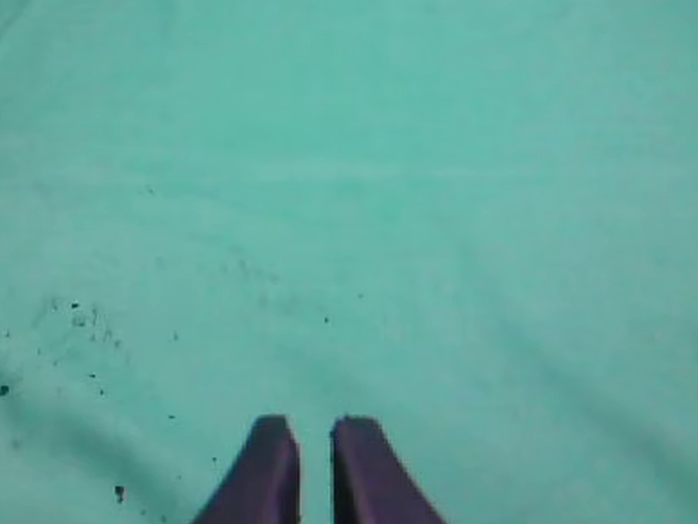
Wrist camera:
Measured from the camera, the farther of the spot at (327, 359) and the spot at (654, 9) is the spot at (654, 9).
distance from the spot at (603, 309) to the spot at (654, 9) is roughly 236 mm
In camera coordinates, the spot at (311, 388) has a depth of 302 mm.
The distance from the camera to the spot at (603, 309) is 318 mm.
Taking depth into account, the spot at (108, 487) and the spot at (372, 128) are 214 mm apart.
In this photo, of the spot at (230, 117) and the spot at (108, 487), the more distant one is the spot at (230, 117).
